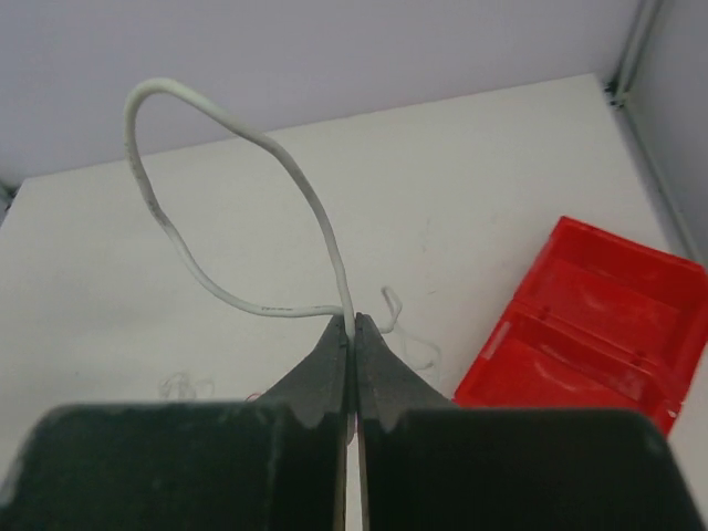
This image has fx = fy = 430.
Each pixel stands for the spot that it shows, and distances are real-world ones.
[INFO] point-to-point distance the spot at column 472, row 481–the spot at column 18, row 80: 93.3 cm
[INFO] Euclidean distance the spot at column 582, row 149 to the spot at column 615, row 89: 15.9 cm
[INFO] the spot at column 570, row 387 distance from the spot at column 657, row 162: 37.0 cm
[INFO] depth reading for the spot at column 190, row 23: 61.9 cm
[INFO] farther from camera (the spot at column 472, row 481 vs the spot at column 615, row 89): the spot at column 615, row 89
